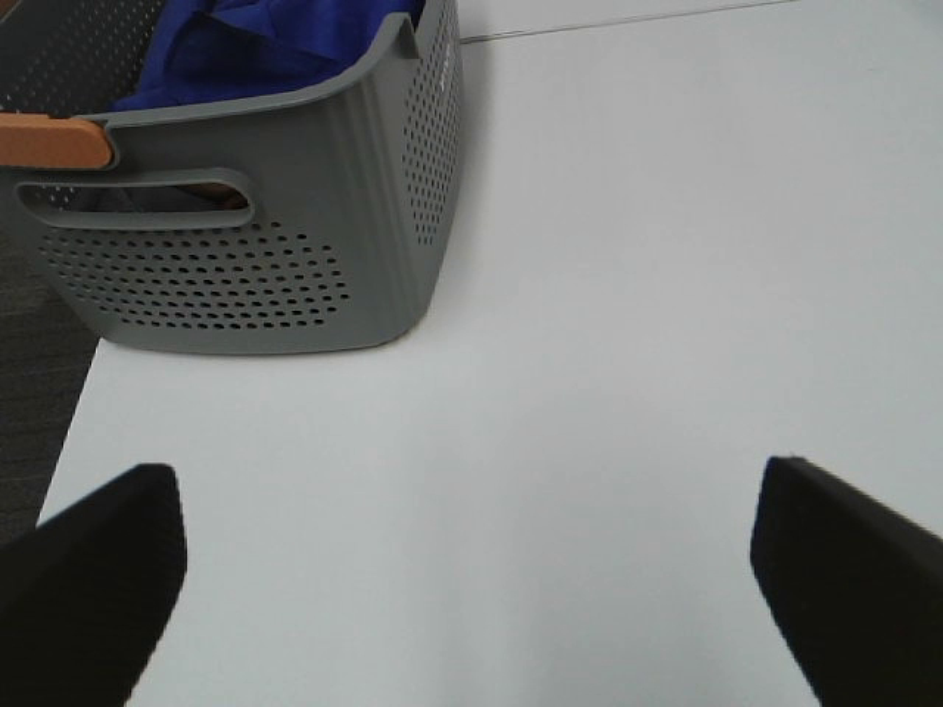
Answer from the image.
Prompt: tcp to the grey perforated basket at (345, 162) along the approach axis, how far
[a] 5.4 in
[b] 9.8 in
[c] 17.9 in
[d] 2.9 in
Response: [b]

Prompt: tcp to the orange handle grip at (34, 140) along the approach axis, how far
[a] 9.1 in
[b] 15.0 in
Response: [a]

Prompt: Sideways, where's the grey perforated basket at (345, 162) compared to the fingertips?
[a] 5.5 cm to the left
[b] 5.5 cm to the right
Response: [a]

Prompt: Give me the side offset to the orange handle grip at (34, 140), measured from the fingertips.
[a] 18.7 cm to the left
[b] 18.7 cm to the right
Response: [a]

